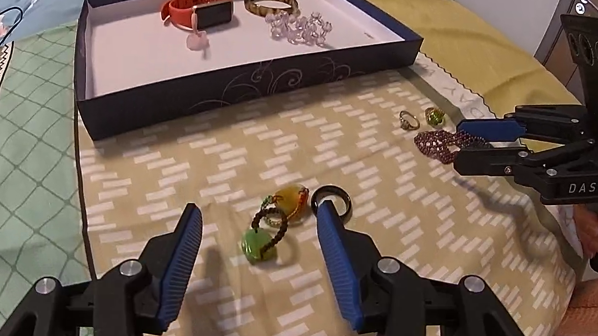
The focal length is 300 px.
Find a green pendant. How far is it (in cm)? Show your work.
Pixel: (254, 240)
Edges: (243, 252), (271, 238)
Apparent size = √((271 − 243)² + (252 − 238)²) = 31 px
Real size ≈ 1.4 cm
Depth = focal length × real size / apparent size = 300 × 1.4 / 31 = 13.5 cm
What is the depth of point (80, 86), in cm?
16.4
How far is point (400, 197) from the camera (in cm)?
16.4
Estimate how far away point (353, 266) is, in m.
0.077
